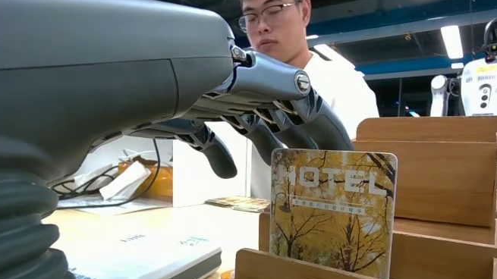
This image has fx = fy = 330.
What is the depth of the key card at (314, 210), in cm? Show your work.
Actual span ≈ 4.9 cm
Endpoints: (270, 208), (393, 216)
Span in pixels = √((393 - 270)² + (216 - 208)²) = 123 px
Depth = focal length · actual span / span in pixels = 330 · 4.9 / 123 = 13.1 cm
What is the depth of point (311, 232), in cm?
12.9
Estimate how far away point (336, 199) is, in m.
0.123
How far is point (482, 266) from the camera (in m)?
0.112
